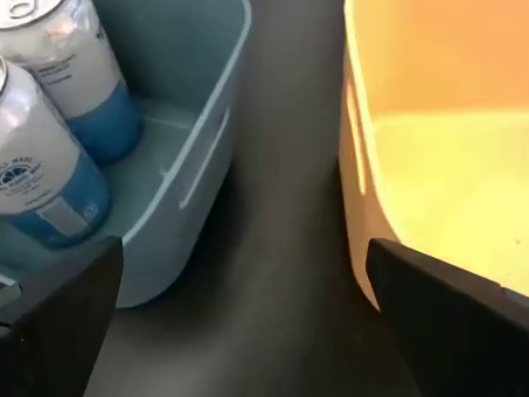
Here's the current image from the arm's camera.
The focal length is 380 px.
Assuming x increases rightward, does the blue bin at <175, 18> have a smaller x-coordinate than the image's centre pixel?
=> Yes
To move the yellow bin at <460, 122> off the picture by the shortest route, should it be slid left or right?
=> Right
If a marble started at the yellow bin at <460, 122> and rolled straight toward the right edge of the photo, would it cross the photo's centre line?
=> No
